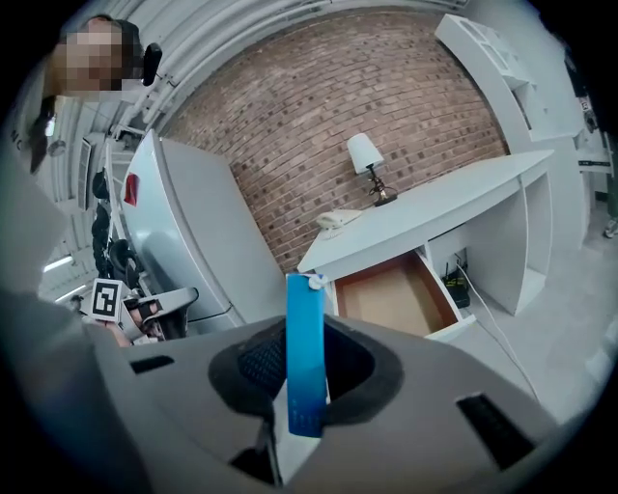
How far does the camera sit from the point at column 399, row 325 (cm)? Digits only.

33.4

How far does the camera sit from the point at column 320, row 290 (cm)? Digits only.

9.2

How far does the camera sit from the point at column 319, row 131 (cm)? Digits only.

74.4

